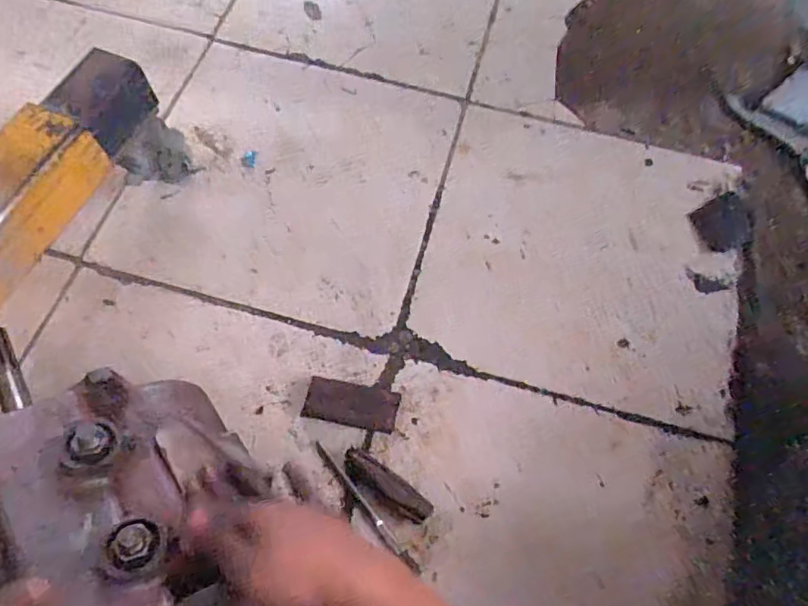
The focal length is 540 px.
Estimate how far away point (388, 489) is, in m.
0.553
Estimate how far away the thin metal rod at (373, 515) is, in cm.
55.9
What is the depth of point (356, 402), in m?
0.588
